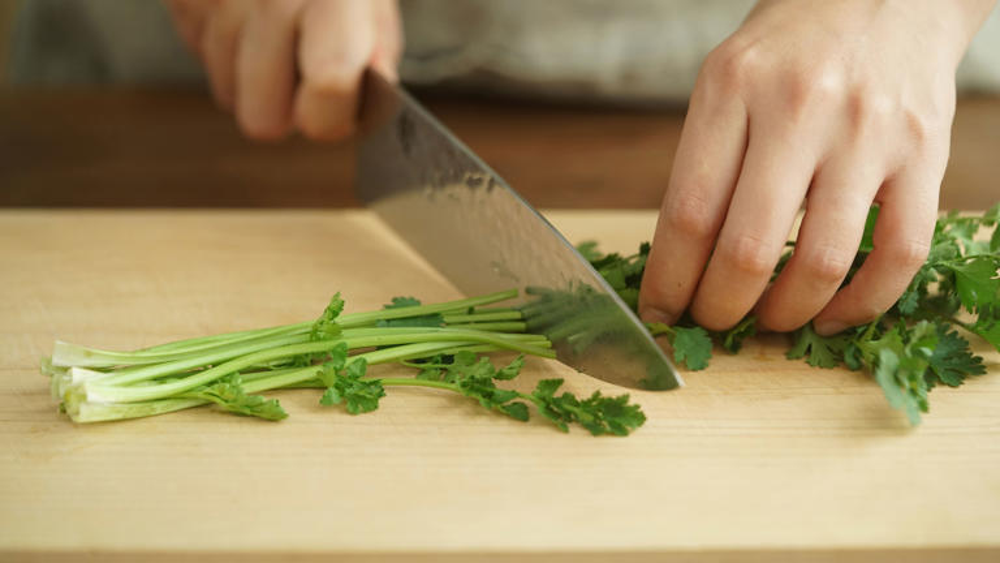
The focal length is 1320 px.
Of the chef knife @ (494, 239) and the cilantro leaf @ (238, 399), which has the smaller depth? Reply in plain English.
The cilantro leaf is closer.

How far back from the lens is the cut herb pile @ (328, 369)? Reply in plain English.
366 mm from the camera.

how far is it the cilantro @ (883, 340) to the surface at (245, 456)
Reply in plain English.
Best guess: 180 mm.

